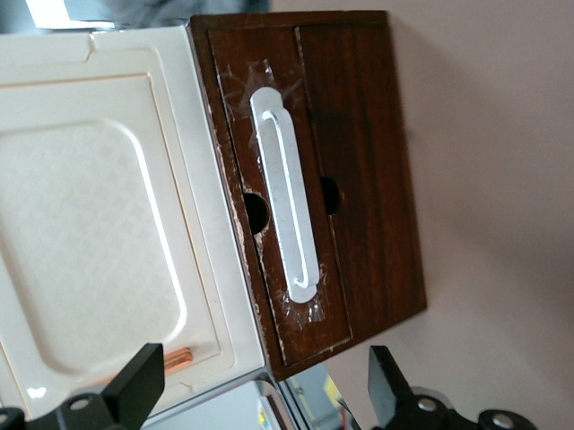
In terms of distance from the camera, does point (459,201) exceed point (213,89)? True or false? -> True
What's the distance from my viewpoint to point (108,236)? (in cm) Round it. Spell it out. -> Thirty centimetres
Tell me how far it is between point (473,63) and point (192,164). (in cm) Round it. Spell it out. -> Twenty-six centimetres
